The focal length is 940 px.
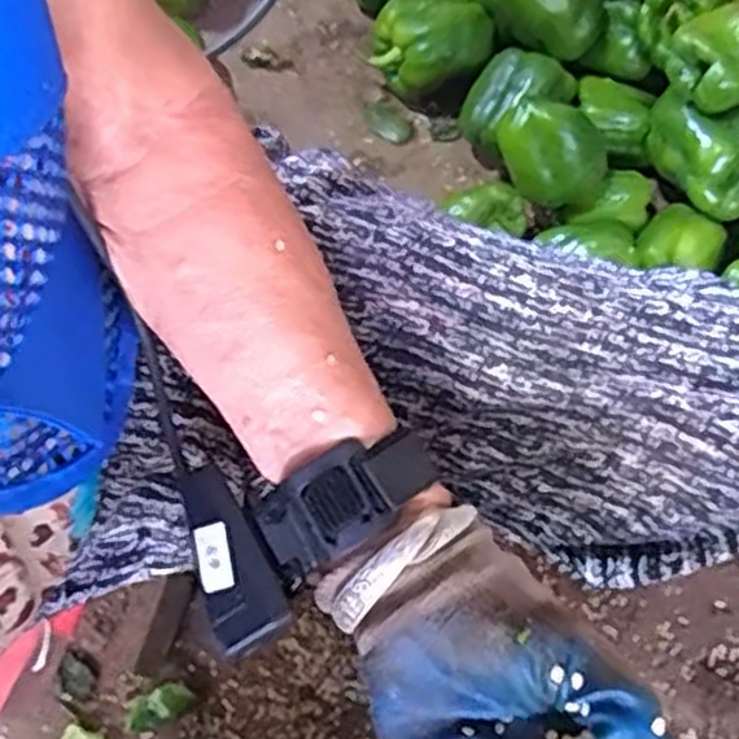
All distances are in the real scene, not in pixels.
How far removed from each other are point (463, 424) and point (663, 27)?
1.677 feet

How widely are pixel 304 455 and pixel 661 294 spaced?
0.578ft

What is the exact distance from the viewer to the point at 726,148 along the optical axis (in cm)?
72.9

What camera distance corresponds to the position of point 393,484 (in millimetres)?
347

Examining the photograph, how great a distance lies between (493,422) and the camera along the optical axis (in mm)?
412

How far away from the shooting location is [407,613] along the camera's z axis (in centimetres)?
34.2

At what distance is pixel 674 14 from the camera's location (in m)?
0.756

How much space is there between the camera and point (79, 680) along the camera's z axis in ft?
2.424

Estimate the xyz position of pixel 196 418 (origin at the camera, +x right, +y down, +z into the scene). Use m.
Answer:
(-0.076, 0.021, 0.418)

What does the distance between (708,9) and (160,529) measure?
595 millimetres

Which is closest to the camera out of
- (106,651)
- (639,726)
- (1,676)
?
(639,726)

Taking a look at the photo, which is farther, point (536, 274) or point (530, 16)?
point (530, 16)

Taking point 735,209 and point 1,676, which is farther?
point 735,209

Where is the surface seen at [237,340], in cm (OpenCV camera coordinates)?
(-5.0, -1.2, 36.0)

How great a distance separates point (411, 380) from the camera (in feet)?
1.348

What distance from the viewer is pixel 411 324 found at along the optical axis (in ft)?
1.311

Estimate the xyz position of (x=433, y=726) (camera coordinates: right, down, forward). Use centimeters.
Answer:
(2.4, 13.2, 35.8)

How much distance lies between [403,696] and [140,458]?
0.155 meters

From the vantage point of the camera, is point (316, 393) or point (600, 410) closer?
point (316, 393)

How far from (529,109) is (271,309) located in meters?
0.448

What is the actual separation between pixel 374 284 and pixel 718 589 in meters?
0.500

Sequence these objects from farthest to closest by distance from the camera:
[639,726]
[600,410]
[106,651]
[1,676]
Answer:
[106,651] → [1,676] → [600,410] → [639,726]

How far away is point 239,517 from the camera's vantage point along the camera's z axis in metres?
0.370
